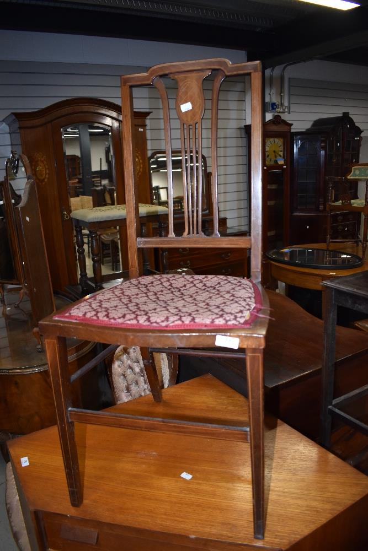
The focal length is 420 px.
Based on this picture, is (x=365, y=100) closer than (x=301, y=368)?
No

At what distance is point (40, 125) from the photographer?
3340mm

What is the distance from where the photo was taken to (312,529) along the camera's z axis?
1.01 m

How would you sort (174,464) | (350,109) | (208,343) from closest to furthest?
(208,343), (174,464), (350,109)

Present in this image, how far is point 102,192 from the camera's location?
3719mm

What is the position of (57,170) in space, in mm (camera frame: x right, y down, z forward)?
(-1050, -870, 3486)

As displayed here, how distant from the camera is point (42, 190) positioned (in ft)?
11.4

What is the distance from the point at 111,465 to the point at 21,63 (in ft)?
12.5

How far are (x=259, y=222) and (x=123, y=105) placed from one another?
1.80 ft

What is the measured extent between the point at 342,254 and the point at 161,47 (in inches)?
116

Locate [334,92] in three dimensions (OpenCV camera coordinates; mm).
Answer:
(2370, -2887, 6629)

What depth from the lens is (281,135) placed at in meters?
5.35

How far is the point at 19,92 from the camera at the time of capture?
3881 millimetres

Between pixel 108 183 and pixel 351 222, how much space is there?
14.0 ft

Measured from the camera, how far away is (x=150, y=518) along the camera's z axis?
1.08 metres

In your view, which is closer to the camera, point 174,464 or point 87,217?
point 174,464

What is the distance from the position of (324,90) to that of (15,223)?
5.91 metres

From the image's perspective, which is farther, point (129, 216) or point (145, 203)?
point (145, 203)

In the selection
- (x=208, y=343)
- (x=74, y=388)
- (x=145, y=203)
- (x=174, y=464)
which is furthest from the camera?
(x=145, y=203)

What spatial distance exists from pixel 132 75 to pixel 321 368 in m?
1.24

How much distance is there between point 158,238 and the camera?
135cm

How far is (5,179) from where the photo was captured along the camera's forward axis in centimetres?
245

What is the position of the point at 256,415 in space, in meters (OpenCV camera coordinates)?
(0.16, 0.30, 0.90)
